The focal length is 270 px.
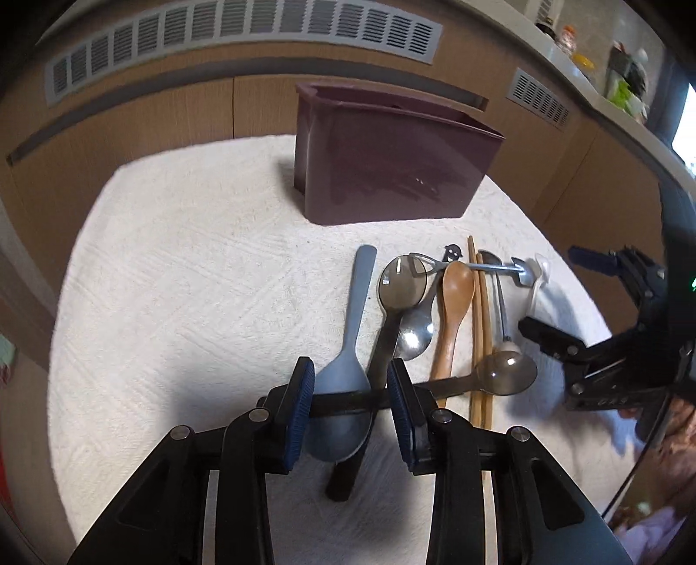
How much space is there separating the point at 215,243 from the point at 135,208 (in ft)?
0.38

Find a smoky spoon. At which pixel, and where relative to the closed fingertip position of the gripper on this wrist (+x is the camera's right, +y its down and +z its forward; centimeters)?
(504, 373), offset (9.3, 1.3, 0.5)

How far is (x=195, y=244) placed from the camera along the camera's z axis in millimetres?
182

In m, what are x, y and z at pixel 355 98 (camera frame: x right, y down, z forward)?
(0.006, -0.176, 0.195)

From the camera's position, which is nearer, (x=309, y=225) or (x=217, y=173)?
(x=309, y=225)

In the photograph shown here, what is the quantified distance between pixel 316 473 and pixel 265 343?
7.8cm

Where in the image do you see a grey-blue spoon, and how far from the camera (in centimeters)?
[356,313], 17.0 centimeters

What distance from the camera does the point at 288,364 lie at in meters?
0.14

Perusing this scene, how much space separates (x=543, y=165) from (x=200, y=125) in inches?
31.72

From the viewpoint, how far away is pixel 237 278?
6.74 inches

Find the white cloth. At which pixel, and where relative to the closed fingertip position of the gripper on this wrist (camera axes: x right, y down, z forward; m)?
(196, 282), offset (-0.105, -0.043, 0.032)

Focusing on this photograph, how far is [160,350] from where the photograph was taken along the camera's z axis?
13.0cm

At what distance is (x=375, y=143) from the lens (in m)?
0.17

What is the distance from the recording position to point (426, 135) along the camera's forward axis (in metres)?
0.17

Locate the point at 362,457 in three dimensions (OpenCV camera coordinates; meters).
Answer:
(0.007, 0.083, 0.118)

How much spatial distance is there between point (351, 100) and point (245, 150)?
16.4 centimetres

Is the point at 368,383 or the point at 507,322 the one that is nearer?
the point at 368,383

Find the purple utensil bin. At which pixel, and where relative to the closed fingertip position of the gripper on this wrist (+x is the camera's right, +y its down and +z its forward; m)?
(392, 174), offset (0.034, -0.130, 0.064)

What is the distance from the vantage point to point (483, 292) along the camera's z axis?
0.666 ft

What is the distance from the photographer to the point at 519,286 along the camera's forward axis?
22.3 centimetres

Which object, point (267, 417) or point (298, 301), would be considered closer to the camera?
point (267, 417)
